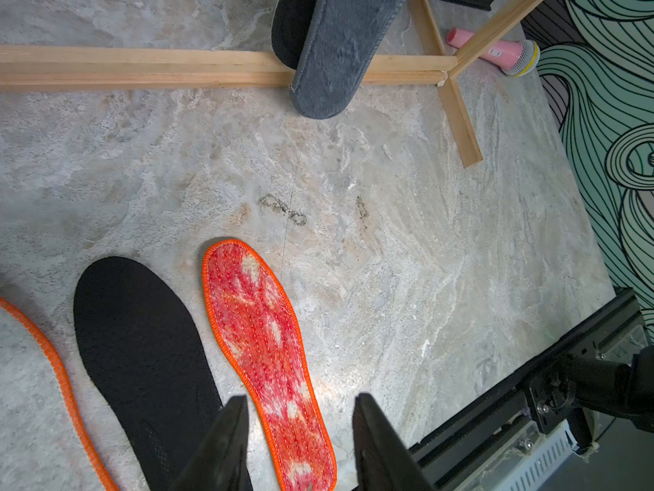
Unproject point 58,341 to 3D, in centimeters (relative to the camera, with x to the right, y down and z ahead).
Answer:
(-20.2, 6.7, 18.4)

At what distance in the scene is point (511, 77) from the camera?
1.855 feet

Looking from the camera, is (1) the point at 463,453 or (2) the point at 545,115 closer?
(1) the point at 463,453

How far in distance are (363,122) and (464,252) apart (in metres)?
0.221

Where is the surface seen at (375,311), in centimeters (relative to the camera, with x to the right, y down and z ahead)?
(5.3, 7.2, 32.3)

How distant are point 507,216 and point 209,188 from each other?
1.499ft

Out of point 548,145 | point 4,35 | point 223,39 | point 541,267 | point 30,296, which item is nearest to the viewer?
point 30,296

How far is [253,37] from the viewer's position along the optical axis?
315 mm

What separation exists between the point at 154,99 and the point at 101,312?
189mm

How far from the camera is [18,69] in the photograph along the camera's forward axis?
187mm

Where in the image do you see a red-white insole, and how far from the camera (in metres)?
(264,339), 0.251 metres

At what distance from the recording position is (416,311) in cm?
35.1

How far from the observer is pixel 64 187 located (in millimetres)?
203

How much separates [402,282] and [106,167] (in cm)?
32.9

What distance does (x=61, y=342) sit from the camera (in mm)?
185

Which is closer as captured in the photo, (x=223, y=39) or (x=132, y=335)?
(x=132, y=335)

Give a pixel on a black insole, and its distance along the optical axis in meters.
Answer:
(141, 339), 0.207 meters

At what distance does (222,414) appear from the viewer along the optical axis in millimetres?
78

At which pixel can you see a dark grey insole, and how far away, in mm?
(336,55), 245 mm

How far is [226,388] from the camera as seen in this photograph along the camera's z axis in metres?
0.236
